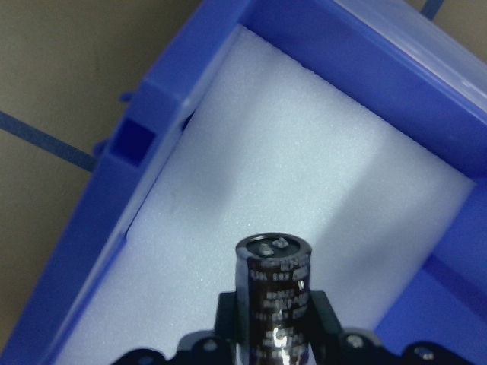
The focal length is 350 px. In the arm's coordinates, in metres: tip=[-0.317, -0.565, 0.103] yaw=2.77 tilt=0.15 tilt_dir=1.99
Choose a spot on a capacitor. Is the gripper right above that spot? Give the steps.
Capacitor: at (272, 260)
Going straight down, the gripper lands at: (248, 239)
Offset right in the image ≈ -0.005 m, after correcting for the viewing angle (in raw pixels, the point is right of the landing spot)
Offset up in the image ≈ 0.038 m, after correcting for the viewing angle (in raw pixels, the point is below the landing spot)
Image right, in the arm's axes = (cos(yaw), sin(yaw)) = (cos(2.77), sin(2.77)) = (-0.932, 0.363)
Image up, in the arm's axes = (-sin(yaw), cos(yaw)) = (-0.363, -0.932)
Move = offset right × image right + offset up × image up = -0.005 × (-0.932, 0.363) + 0.038 × (-0.363, -0.932) = (-0.009, -0.037) m
Target = tip + move = (-0.317, -0.565) + (-0.009, -0.037) = (-0.326, -0.602) m
Distance to move = √((-0.009)² + (-0.037)²) = 0.038 m
Lined up (within 0.02 m)? 0.038 ≥ 0.02, so no
